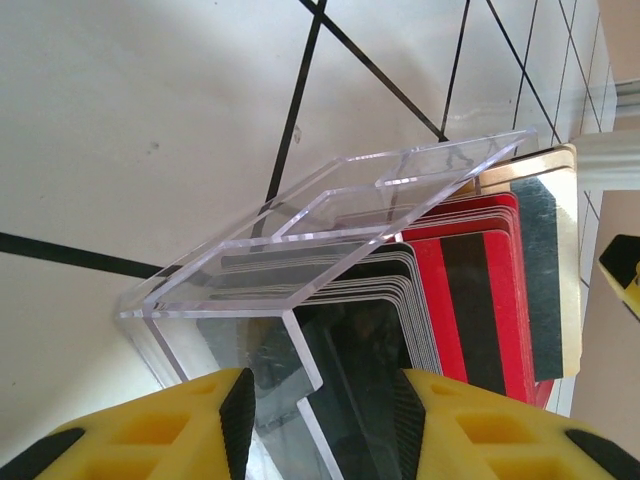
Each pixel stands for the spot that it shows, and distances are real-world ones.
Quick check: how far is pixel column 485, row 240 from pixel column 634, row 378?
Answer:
621mm
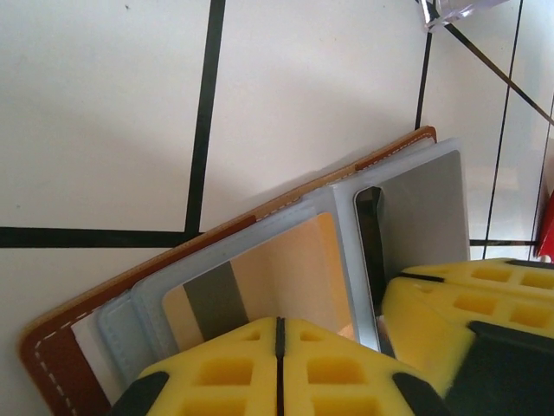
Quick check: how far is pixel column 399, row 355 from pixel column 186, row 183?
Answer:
85mm
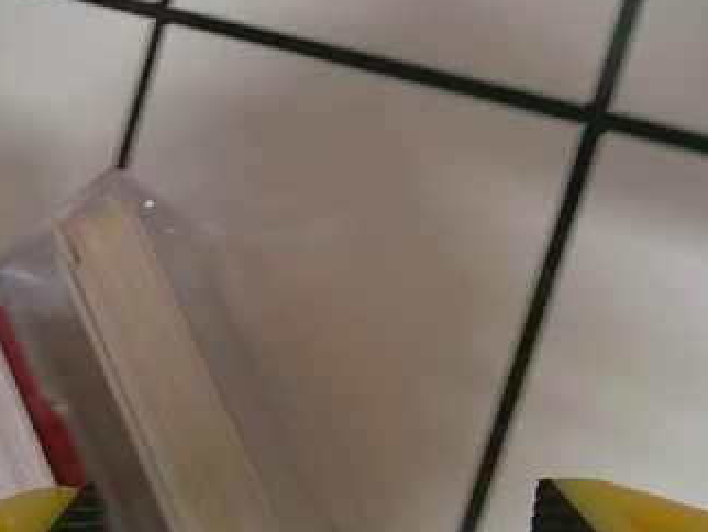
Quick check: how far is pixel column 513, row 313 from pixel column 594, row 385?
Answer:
20mm
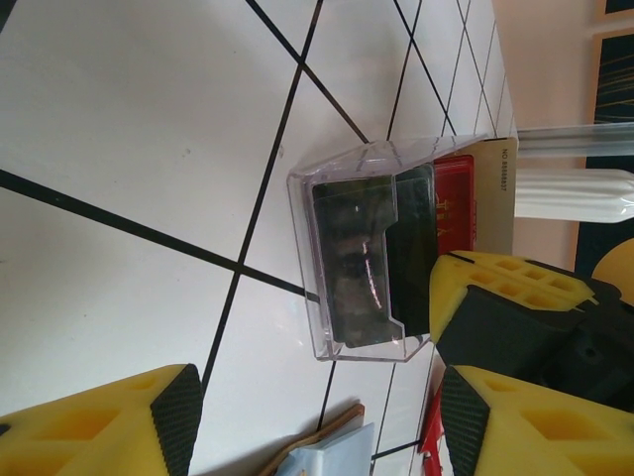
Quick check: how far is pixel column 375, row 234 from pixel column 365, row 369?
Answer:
129mm
